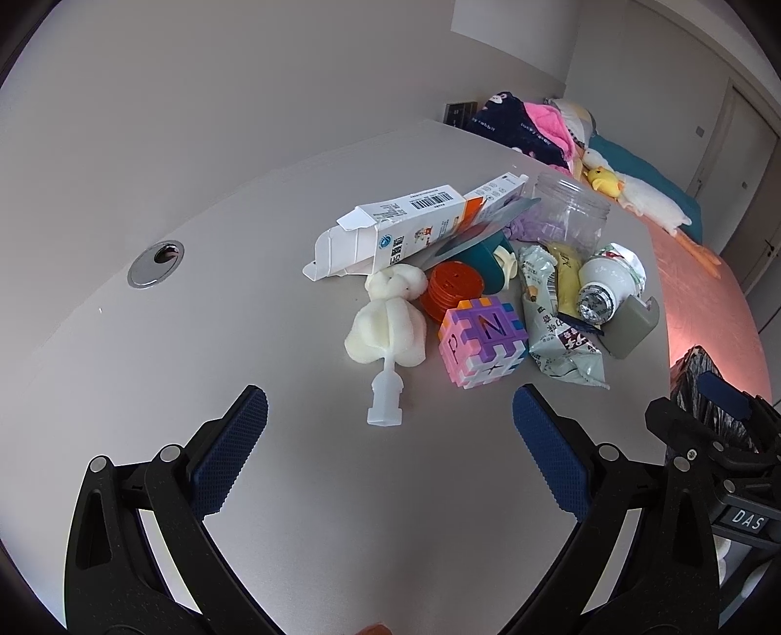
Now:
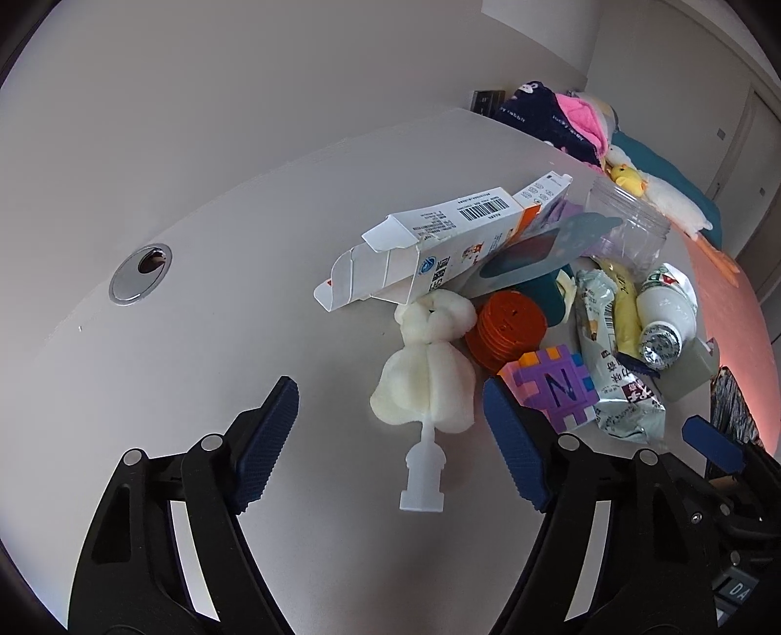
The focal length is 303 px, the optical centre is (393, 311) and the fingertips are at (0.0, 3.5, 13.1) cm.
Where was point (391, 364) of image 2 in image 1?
[359, 313]
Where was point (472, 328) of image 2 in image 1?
[424, 291]
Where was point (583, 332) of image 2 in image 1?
[524, 297]
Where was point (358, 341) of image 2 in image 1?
[337, 305]
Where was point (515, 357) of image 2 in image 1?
[454, 306]
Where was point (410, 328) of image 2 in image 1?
[374, 288]
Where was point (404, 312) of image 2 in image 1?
[371, 279]
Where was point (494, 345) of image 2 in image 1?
[439, 300]
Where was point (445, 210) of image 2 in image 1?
[399, 202]
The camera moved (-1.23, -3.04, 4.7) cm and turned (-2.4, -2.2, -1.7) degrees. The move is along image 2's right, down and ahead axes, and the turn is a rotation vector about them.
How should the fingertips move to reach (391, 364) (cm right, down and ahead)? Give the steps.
Match in image 1: (359, 313)
Lens distortion: small
With the camera's turn undone = (359, 313) rotated by (2.4, 2.2, 1.7) degrees = (371, 299)
Disparity in y = 299 - 364 = -65 px
Pixels from centre = 299 - 311 = -12 px
Depth = (focal length * move down - pixels from centre * move ahead) / disparity = (303 * (-3.04) - (-12) * 4.7) / (-65) = (-921.12 - (-56.4)) / (-65) = -864.72 / (-65) = 13.3 cm
Right of the camera = (x - centre x) * depth / focal length = (391 - 393) * 13.3 / 303 = -0.1 cm
Down from the camera = (y - centre y) * depth / focal length = (364 - 311) * 13.3 / 303 = 2.3 cm
From the fingertips = (right, down, depth) - fingertips = (-0.1, 2.3, 13.3) - (0.0, 3.5, 13.1) = (-0.1, -1.2, 0.2) cm
Between the fingers? maybe
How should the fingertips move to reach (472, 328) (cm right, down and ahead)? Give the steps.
Match in image 1: (424, 291)
Lens distortion: small
With the camera's turn undone = (424, 291) rotated by (2.4, 2.2, 1.7) degrees = (437, 279)
Disparity in y = 279 - 328 = -49 px
Pixels from centre = 279 - 311 = -32 px
Depth = (focal length * move down - pixels from centre * move ahead) / disparity = (303 * (-3.04) - (-32) * 4.7) / (-49) = (-921.12 - (-150.4)) / (-49) = -770.72 / (-49) = 15.7 cm
Right of the camera = (x - centre x) * depth / focal length = (472 - 393) * 15.7 / 303 = 4.1 cm
Down from the camera = (y - centre y) * depth / focal length = (328 - 311) * 15.7 / 303 = 0.9 cm
From the fingertips = (right, down, depth) - fingertips = (4.1, 0.9, 15.7) - (0.0, 3.5, 13.1) = (4.1, -2.6, 2.6) cm
Between the fingers? no
